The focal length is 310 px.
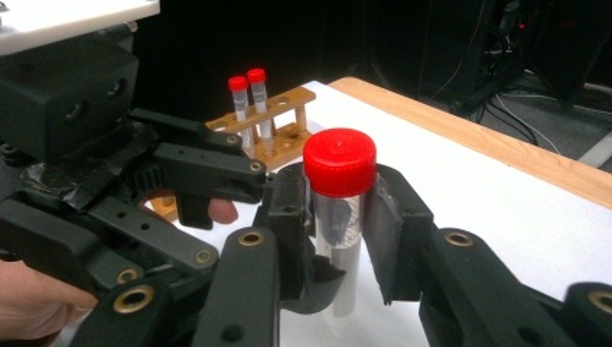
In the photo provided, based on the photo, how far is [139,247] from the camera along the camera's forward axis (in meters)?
0.107

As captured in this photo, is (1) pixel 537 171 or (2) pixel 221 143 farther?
(1) pixel 537 171

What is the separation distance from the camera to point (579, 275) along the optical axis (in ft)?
0.910

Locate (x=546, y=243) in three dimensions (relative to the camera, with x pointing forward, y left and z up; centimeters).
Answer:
(30.5, -23.6, -6.9)

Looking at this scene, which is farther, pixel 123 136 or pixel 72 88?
pixel 123 136

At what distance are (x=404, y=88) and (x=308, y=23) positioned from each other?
617mm

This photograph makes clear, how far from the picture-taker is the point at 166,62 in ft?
3.524

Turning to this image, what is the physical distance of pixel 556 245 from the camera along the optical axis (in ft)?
0.994

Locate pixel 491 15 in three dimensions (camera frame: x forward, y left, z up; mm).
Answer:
(1305, -780, 661)

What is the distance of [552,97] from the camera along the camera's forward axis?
1687mm

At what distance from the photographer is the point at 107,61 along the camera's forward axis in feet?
0.409

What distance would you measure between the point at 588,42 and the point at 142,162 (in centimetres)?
174.7

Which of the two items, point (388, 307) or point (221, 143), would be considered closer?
point (221, 143)

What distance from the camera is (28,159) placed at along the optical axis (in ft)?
0.392

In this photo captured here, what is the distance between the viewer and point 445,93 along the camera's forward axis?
1.555 metres

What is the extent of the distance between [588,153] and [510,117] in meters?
0.399

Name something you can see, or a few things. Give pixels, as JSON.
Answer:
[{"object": "red-capped centrifuge tube", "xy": [339, 217]}]

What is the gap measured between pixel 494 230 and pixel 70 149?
359mm
